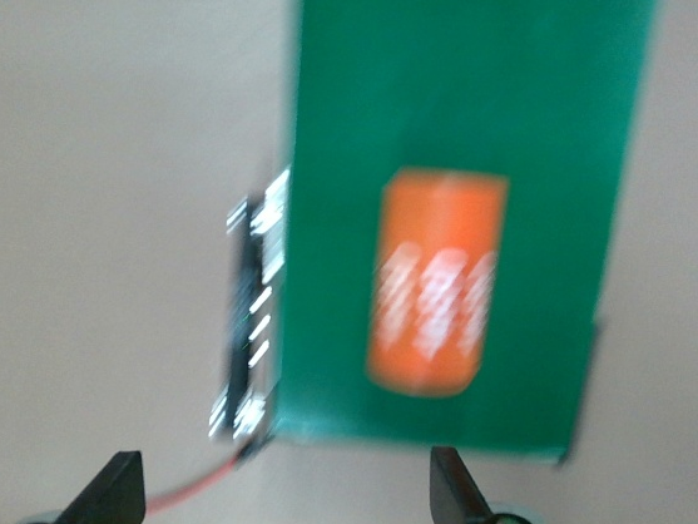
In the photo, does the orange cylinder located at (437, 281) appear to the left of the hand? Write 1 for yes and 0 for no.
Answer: 0
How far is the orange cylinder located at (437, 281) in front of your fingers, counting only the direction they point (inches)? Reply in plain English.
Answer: The remaining forward travel before the fingers are even with the orange cylinder located at (437, 281) is 2.1 inches.
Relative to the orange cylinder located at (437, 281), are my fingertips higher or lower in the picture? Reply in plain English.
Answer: The fingertips are lower in the picture.
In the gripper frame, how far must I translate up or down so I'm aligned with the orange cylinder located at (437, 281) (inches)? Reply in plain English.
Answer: In the wrist view, the vertical jog that puts the tool tip in line with the orange cylinder located at (437, 281) is 2.2 inches up.
